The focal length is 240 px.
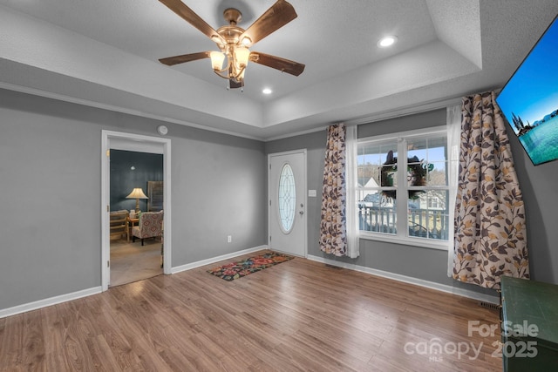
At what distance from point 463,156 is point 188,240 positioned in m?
4.07

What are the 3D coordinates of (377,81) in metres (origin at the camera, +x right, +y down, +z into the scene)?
(1.20, -1.28, 2.92)

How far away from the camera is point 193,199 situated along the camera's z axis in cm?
407

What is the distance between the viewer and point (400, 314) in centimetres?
253

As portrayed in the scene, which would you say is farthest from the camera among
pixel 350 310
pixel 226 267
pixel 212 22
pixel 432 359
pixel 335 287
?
pixel 226 267

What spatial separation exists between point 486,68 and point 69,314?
192 inches

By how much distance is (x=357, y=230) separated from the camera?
12.5 ft

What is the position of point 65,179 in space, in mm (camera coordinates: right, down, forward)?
(-2568, -84, 2879)

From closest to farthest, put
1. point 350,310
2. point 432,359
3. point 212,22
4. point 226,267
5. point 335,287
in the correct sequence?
point 432,359
point 212,22
point 350,310
point 335,287
point 226,267

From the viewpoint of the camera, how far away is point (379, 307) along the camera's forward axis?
8.81 feet

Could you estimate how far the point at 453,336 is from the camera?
215 cm

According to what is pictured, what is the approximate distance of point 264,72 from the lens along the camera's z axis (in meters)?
3.18

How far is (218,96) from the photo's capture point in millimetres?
3646

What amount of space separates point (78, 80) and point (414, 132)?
4.04 m

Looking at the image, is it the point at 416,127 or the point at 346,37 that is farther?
the point at 416,127

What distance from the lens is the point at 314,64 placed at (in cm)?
296

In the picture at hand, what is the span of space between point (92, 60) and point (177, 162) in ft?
5.60

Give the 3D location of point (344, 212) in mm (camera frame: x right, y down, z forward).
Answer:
(1078, 428, 3914)

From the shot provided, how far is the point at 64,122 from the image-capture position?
113 inches

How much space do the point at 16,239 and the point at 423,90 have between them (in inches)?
188

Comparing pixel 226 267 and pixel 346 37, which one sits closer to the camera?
pixel 346 37

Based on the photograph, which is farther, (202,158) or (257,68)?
(202,158)

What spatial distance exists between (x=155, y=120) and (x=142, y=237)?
323 centimetres
